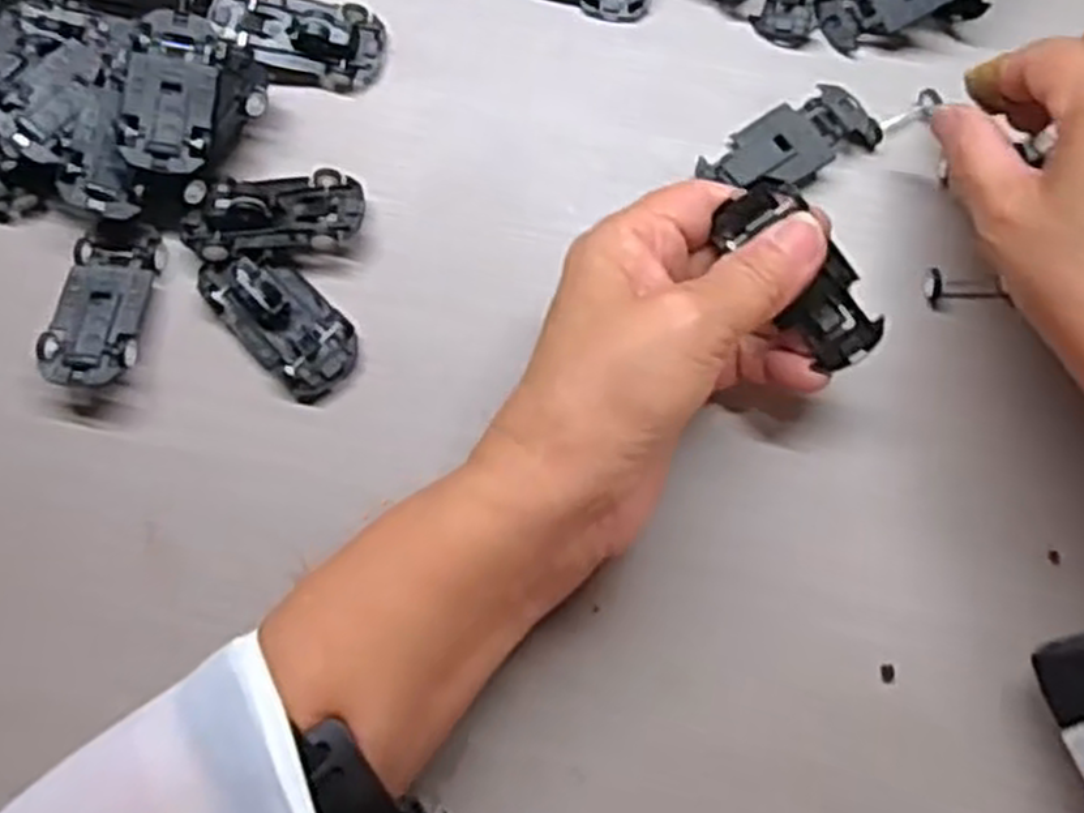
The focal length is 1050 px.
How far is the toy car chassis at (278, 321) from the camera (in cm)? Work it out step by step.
Edge pixels: (208, 262), (336, 391)
Real span ≈ 6.4 cm
Span in pixels = √((336 - 208)² + (391 - 262)²) = 182 px
Depth = focal length × real span / span in pixels = 1050 × 6.4 / 182 = 36.9 cm
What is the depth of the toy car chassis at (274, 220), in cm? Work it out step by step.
Edge pixels: (180, 227), (366, 208)
Real span ≈ 6.8 cm
Span in pixels = √((366 - 180)² + (227 - 208)²) = 187 px
Depth = focal length × real span / span in pixels = 1050 × 6.8 / 187 = 38.2 cm
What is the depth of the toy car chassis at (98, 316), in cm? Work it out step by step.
Edge pixels: (148, 229), (78, 402)
Real span ≈ 6.6 cm
Span in pixels = √((148 - 78)² + (402 - 229)²) = 187 px
Depth = focal length × real span / span in pixels = 1050 × 6.6 / 187 = 37.1 cm
